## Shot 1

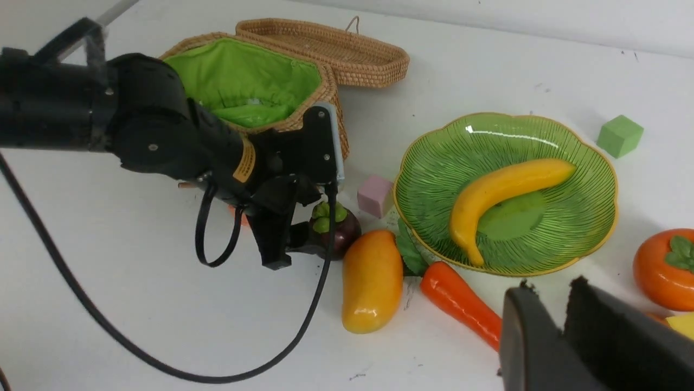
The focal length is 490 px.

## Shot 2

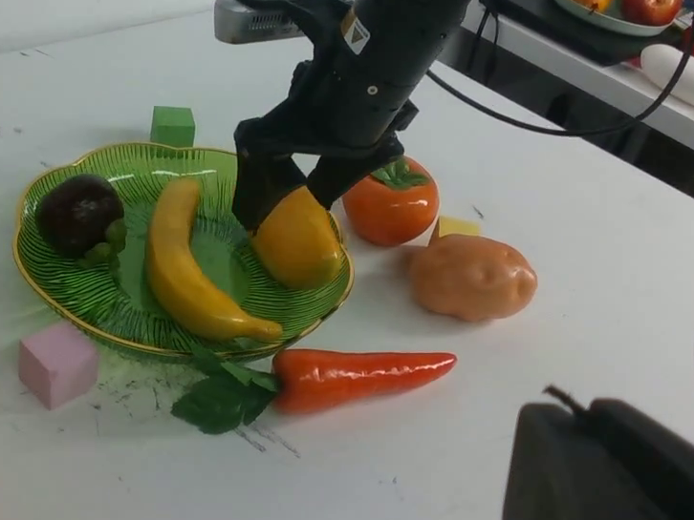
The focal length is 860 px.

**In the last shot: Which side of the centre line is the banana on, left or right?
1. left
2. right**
1

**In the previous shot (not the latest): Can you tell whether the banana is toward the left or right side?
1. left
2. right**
2

